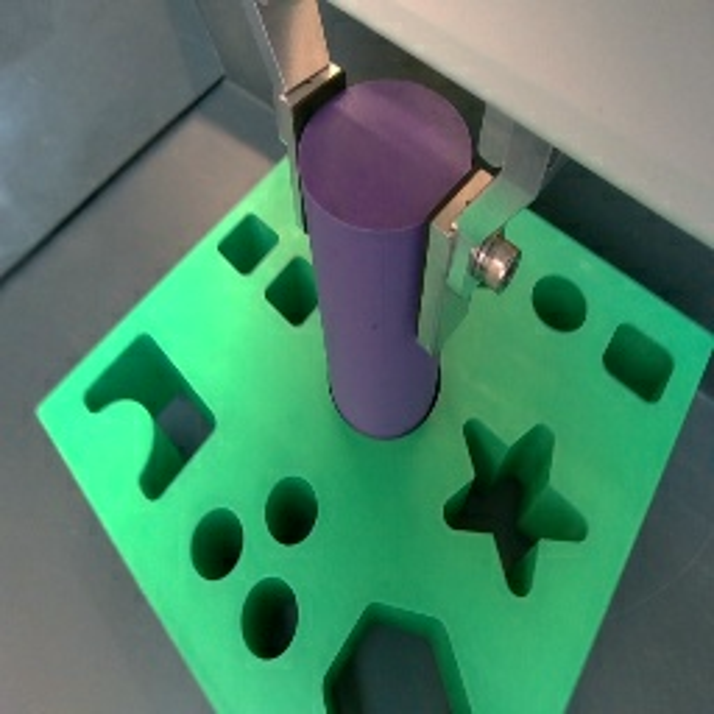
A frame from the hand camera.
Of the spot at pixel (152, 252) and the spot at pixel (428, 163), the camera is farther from the spot at pixel (152, 252).
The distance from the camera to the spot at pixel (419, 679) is 0.20 metres.
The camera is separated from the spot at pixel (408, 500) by 0.18 metres.
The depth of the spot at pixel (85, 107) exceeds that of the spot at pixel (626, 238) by 0.10 metres.
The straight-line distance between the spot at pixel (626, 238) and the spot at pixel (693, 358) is 0.06 metres.
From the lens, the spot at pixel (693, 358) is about 0.20 metres away.
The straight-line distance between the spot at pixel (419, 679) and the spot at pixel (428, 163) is 0.17 metres.
